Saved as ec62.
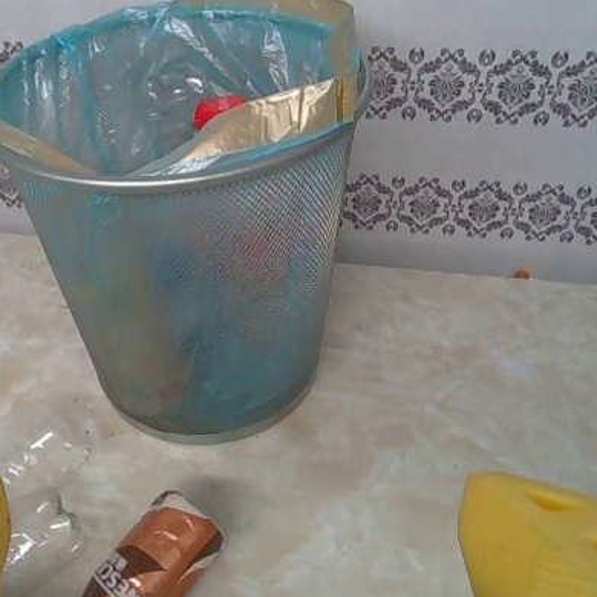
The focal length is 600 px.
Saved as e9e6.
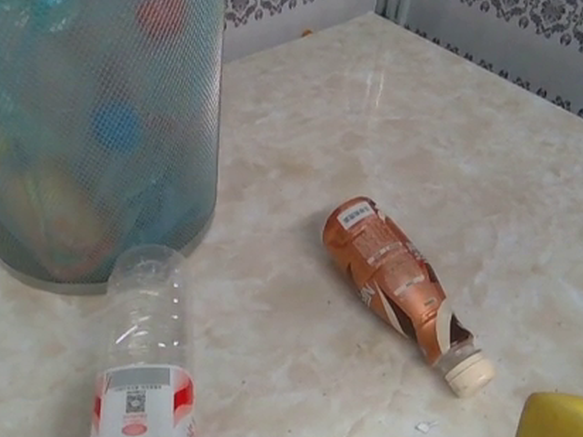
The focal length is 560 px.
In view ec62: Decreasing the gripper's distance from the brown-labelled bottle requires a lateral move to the left.
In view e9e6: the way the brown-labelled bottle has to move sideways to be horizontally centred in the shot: left.
